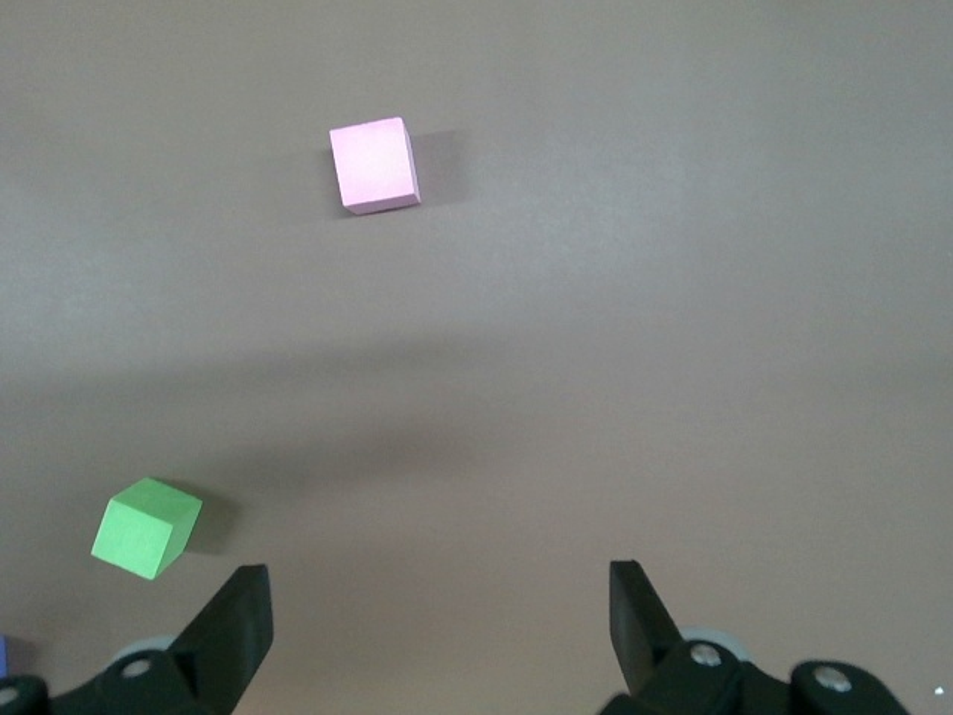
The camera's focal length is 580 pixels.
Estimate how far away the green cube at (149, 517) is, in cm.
50.1
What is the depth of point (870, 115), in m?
0.508
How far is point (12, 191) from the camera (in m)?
0.522
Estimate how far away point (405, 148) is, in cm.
46.4
